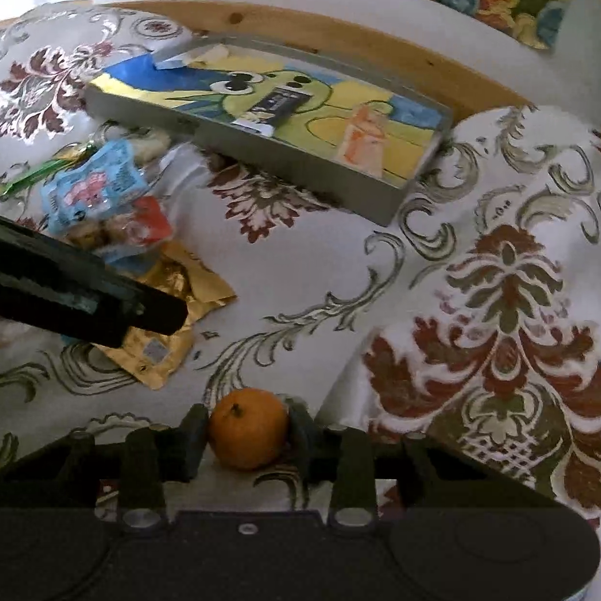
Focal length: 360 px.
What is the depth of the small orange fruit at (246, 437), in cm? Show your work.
Actual span: about 3.1 cm
Endpoints: (242, 470), (253, 388)
Span in pixels = sqrt((253 - 242)^2 + (470 - 388)^2) = 83 px
Depth = focal length * actual span / span in pixels = 360 * 3.1 / 83 = 13.4 cm
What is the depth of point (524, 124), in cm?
23.5
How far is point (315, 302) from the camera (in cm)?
23.4
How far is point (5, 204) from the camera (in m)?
0.275
